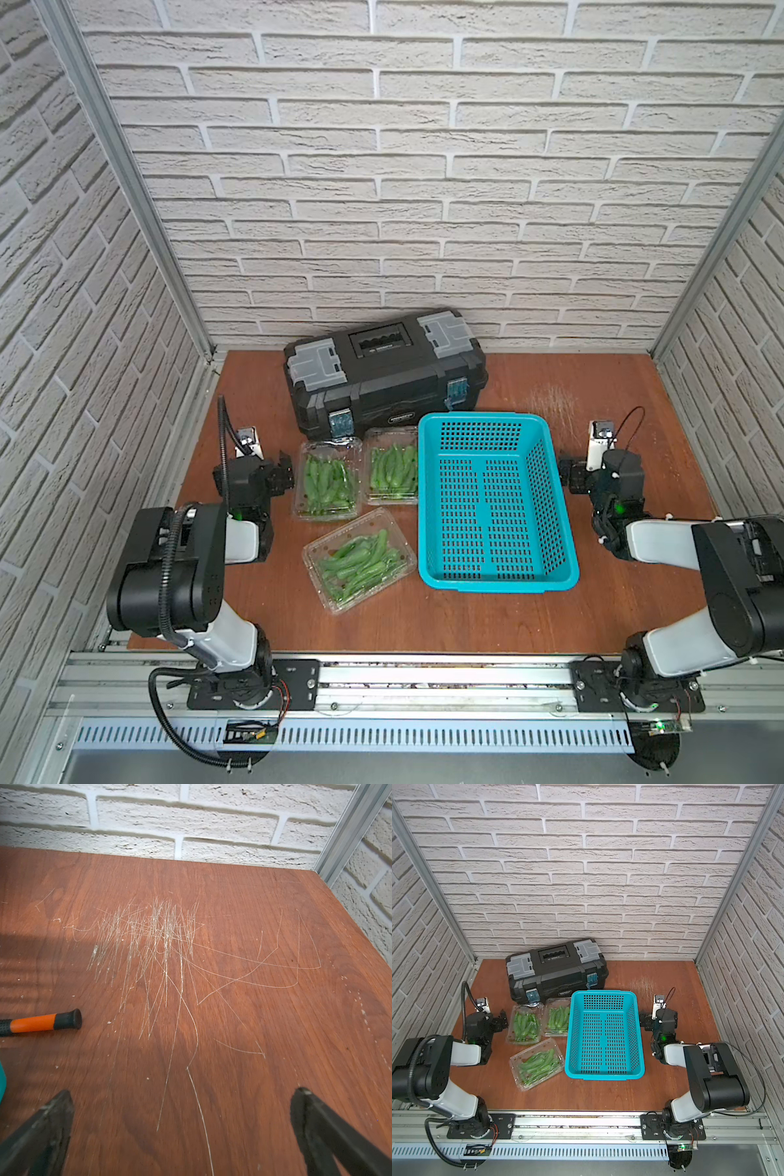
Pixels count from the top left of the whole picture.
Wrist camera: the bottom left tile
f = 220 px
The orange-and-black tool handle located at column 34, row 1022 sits 0.14 metres from the gripper's fingertips.
